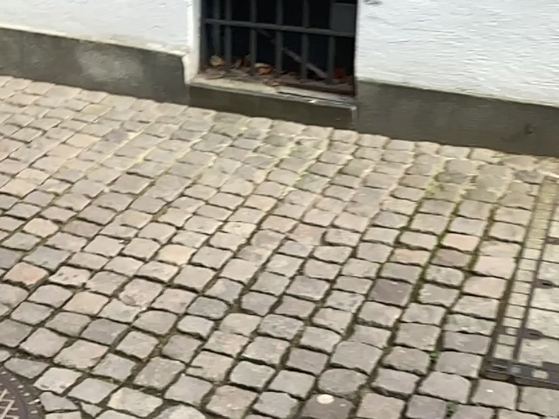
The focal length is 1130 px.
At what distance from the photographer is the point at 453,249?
3.19m

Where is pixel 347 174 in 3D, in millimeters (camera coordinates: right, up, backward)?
(217, 111, -3611)

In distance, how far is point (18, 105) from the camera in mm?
4018

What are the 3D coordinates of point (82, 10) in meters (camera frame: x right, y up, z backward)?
(-0.72, 0.73, -4.14)

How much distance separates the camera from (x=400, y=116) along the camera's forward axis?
387cm

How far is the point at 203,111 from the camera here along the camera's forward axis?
4.03 metres

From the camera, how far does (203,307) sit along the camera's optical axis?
2921 mm

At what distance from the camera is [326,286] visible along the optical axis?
3.02m

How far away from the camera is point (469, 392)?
2586 mm

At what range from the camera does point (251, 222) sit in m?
3.33

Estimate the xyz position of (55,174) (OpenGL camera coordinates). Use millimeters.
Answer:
(-705, 109, -3560)

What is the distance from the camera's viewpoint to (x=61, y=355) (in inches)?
107
